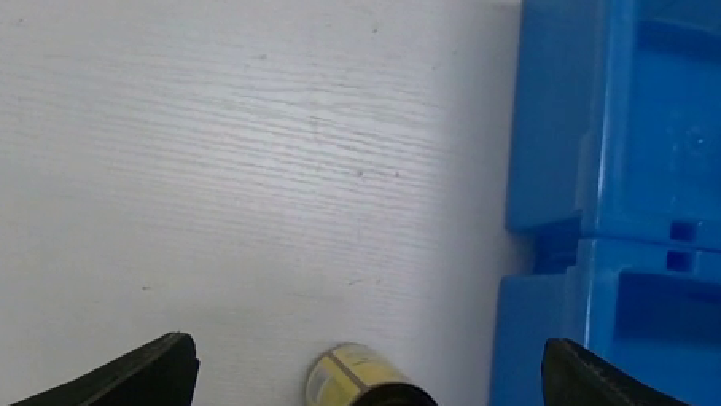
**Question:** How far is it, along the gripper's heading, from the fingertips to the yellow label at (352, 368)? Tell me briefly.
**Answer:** To be level with the yellow label at (352, 368), the gripper must still advance 5.2 centimetres.

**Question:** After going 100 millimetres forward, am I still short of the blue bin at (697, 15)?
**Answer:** yep

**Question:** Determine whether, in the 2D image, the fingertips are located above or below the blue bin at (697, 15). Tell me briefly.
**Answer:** The fingertips appear below the blue bin at (697, 15) in the 2D image.

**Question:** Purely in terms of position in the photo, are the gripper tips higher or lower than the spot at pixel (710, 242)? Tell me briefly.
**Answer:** In the photo, the gripper tips appear lower than the spot at pixel (710, 242).

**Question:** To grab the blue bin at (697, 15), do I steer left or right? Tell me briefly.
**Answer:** The blue bin at (697, 15) is positioned to the gripper's right.

